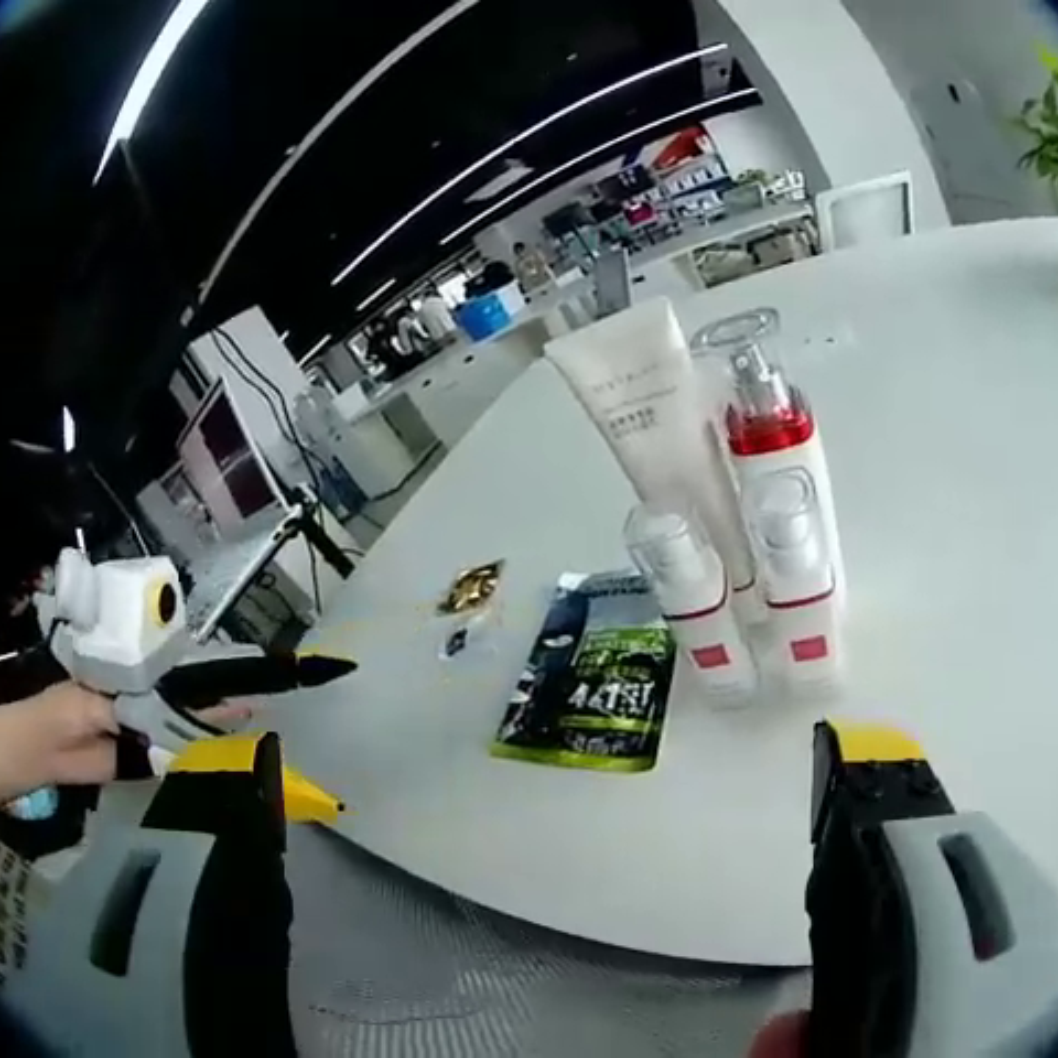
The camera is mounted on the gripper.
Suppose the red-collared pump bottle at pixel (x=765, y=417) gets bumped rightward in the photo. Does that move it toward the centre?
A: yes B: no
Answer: B: no
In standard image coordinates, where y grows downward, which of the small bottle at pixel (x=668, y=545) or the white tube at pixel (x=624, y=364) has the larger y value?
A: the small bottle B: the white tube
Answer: A: the small bottle
